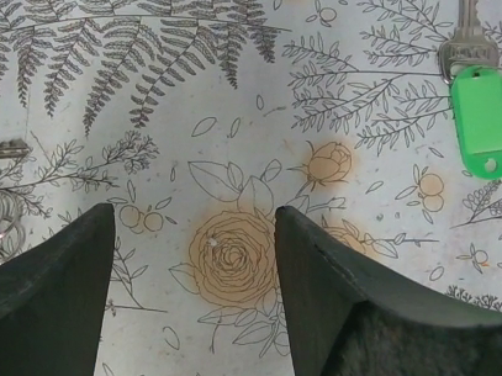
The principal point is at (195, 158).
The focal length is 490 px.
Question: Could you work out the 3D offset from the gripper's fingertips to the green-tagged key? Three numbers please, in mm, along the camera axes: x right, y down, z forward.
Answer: 122, -37, 52

